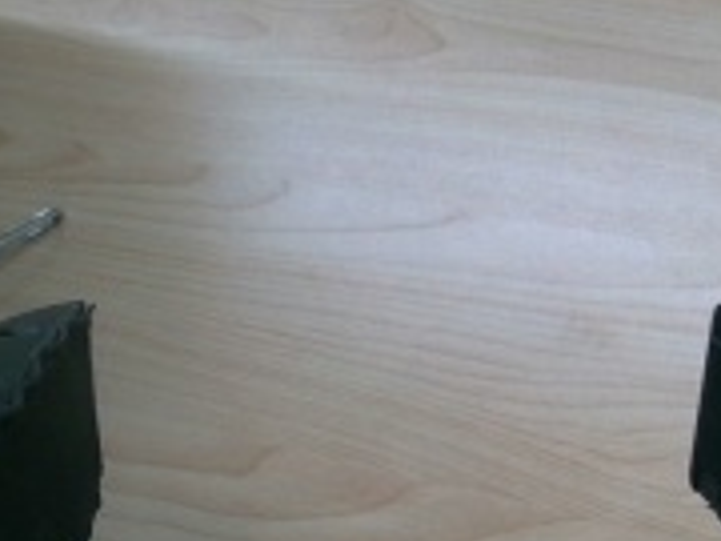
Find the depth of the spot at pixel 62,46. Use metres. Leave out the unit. 0.346
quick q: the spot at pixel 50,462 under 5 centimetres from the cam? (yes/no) no
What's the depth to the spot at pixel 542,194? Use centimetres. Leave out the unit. 31.5
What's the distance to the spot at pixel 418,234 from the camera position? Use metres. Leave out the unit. 0.318
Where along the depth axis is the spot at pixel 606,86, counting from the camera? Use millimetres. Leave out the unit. 317
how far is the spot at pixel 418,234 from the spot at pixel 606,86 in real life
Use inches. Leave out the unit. 3.4
